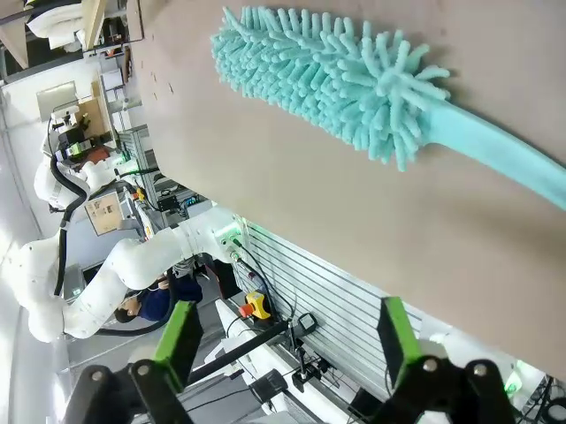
The camera's distance to the spot at [52, 407] is greater than its distance to the spot at [523, 300] by 2.020 metres.
The spot at [496, 147] and the spot at [87, 15] differ in depth, and the closer of them is the spot at [496, 147].
Seen from the camera, the spot at [52, 183] lies at a depth of 0.675 metres.
The spot at [340, 120] has a depth from the camera of 0.260 metres.
In this image, the depth of the spot at [309, 385] is roughly 0.792 metres.
The 3D distance between the spot at [52, 183] and the spot at [87, 15] comes to 0.429 metres.
